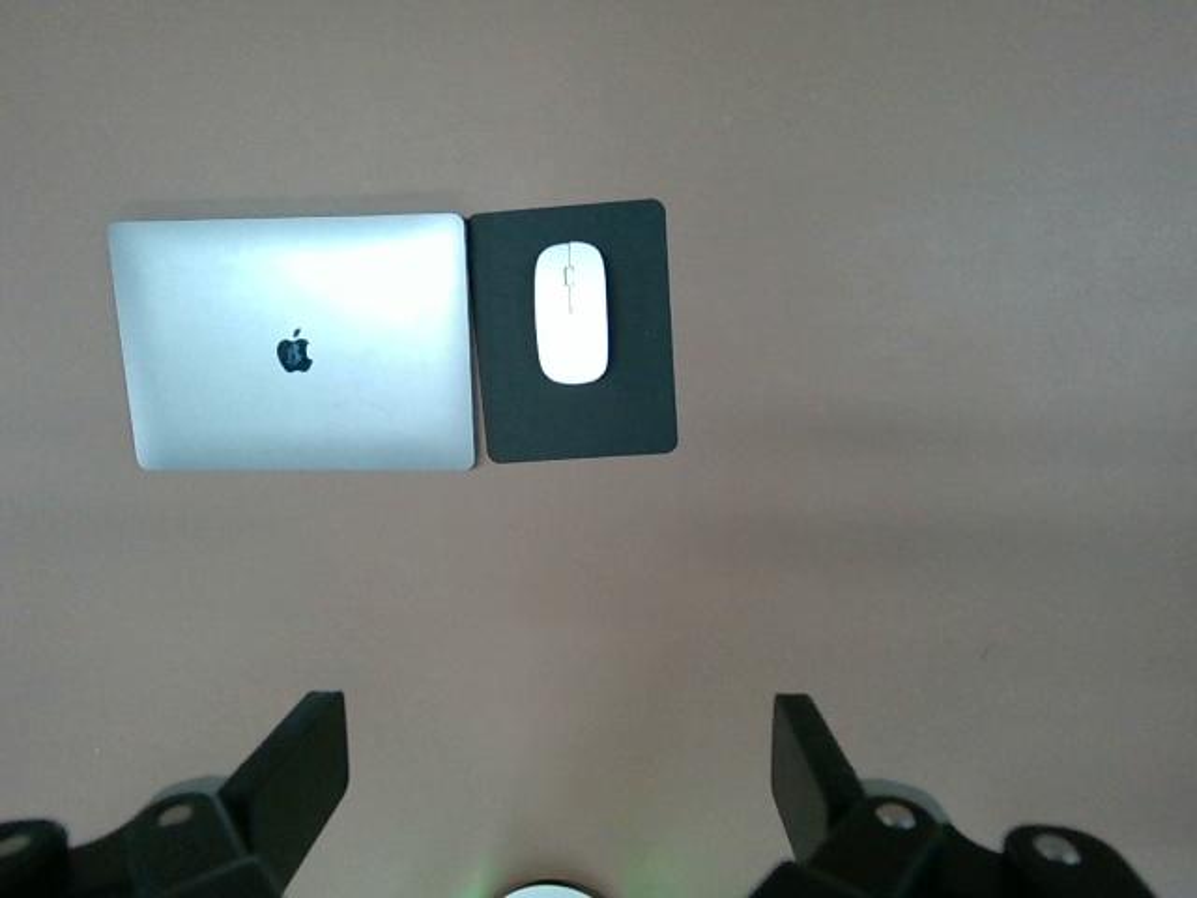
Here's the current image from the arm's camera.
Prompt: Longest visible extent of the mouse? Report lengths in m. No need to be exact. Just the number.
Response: 0.12

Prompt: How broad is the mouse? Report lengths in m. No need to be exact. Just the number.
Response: 0.06

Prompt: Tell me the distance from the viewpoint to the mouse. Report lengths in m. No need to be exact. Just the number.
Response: 0.59

